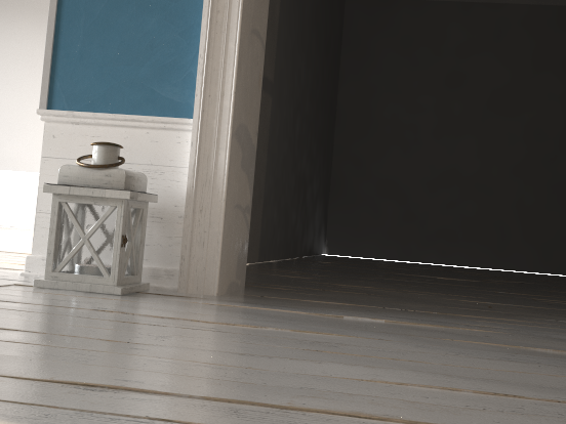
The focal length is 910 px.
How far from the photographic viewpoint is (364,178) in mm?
9043

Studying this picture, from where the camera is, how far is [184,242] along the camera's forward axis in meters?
3.08

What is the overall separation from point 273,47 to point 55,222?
320cm

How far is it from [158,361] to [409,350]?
67cm

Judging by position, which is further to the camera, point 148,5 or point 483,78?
point 483,78

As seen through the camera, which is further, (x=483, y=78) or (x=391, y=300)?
(x=483, y=78)

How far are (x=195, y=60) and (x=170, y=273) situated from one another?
74 centimetres

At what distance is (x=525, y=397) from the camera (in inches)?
60.4

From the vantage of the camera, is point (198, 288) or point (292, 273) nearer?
point (198, 288)

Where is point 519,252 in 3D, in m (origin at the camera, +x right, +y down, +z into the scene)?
(2.28, 0.39, 8.75)

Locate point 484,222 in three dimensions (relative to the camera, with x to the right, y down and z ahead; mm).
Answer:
(1965, 104, 8822)

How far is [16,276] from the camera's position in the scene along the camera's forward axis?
3.20m

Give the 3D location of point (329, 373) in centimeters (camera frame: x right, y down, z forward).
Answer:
(8, 29, 163)

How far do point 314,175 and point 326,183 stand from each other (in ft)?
2.75

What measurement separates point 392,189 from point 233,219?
5.92 metres

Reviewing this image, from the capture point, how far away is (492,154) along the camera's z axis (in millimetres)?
8825

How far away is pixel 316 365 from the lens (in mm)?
1706

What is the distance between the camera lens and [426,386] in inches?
61.6

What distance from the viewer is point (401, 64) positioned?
9013mm

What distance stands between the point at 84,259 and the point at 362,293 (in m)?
1.34

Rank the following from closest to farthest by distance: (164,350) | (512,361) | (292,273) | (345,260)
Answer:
(164,350) → (512,361) → (292,273) → (345,260)

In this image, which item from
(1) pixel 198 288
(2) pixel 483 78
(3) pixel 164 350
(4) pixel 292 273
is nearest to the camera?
(3) pixel 164 350

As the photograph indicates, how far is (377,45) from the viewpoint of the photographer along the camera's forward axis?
29.7ft
